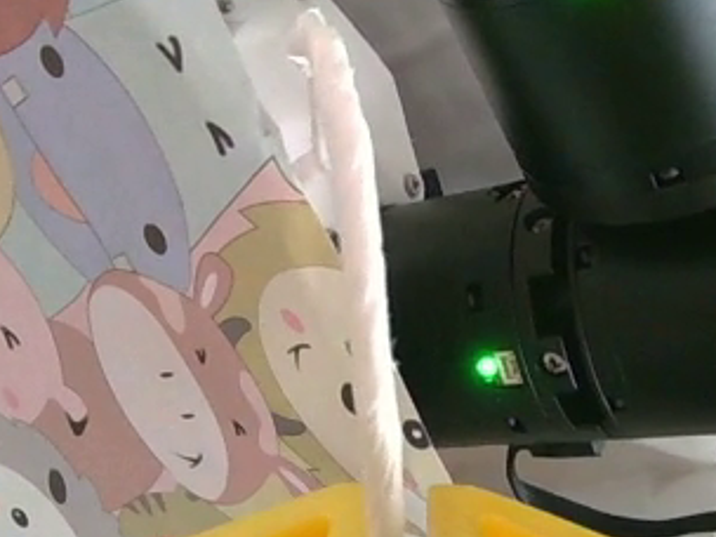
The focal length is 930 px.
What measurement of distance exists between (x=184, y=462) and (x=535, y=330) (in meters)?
0.073

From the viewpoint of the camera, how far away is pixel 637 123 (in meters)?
0.131

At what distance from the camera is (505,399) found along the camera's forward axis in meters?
0.178

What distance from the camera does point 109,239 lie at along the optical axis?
0.538ft

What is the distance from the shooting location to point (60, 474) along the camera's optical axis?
206 millimetres

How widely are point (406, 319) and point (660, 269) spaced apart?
5.2 cm

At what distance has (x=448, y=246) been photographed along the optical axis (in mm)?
184

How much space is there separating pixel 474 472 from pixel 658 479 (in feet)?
0.155

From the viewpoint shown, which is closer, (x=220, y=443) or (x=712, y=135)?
(x=712, y=135)

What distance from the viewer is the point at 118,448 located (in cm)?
19.2

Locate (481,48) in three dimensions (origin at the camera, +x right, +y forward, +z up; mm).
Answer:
(19, 136, 33)

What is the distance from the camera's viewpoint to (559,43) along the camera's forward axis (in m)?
0.127

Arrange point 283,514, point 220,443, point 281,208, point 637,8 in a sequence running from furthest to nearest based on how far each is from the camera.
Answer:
1. point 220,443
2. point 281,208
3. point 637,8
4. point 283,514

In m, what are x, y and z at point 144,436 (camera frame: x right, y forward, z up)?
(-0.042, 0.186, -0.033)

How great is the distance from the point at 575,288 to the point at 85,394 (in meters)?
0.099

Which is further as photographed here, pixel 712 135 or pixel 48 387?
pixel 48 387

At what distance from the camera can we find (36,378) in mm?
194

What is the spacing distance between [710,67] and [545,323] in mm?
61

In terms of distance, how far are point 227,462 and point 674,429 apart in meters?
0.084

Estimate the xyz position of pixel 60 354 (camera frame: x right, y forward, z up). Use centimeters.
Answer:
(-5.9, 18.6, -1.7)

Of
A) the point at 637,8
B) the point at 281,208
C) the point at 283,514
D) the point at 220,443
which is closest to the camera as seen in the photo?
the point at 283,514

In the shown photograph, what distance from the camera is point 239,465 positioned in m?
0.175

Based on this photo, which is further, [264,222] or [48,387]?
[48,387]
